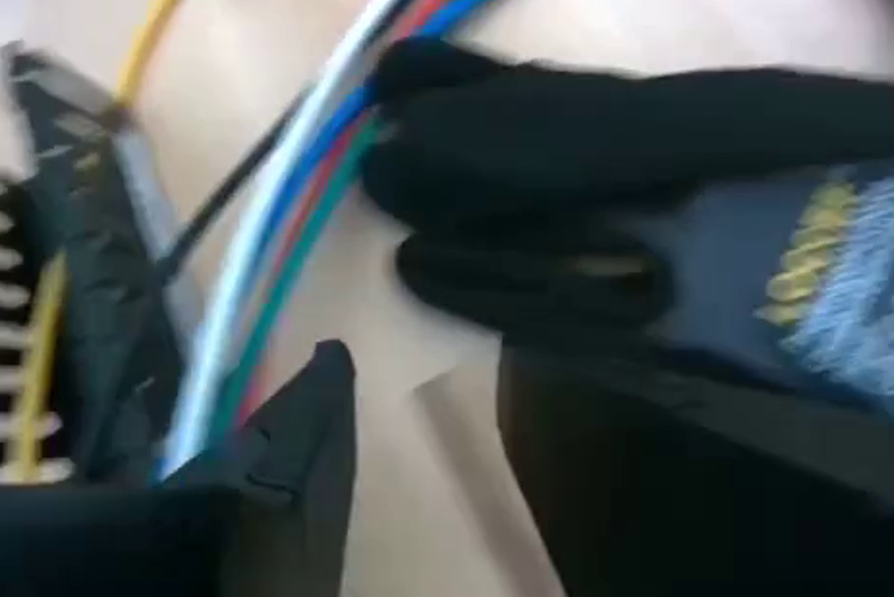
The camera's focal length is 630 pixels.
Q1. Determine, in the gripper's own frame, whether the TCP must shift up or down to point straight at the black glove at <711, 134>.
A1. up

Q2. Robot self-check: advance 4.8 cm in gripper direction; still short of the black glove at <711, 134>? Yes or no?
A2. no

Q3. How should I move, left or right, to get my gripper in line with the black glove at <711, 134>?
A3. right

